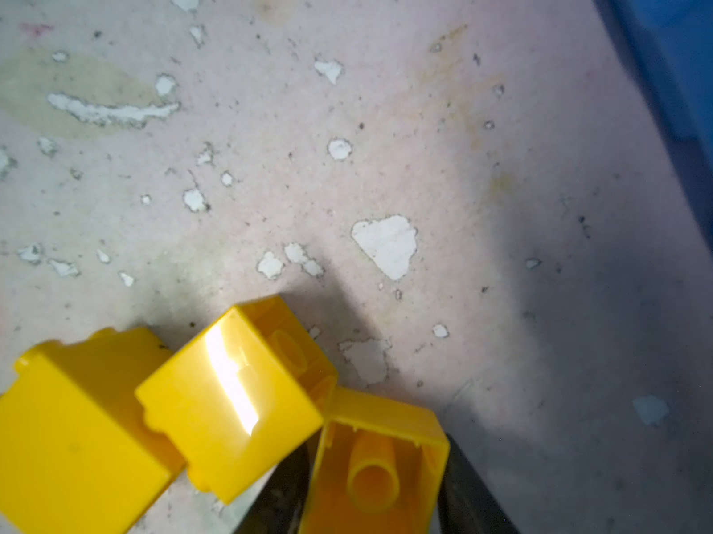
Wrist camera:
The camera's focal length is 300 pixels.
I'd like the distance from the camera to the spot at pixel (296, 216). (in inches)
3.8
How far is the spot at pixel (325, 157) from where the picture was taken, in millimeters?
97
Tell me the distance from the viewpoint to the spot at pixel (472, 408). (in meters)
0.095
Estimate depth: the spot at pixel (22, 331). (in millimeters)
98
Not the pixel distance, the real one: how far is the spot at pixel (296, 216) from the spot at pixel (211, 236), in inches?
1.1
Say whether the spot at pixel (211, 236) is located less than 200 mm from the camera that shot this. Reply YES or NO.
YES.
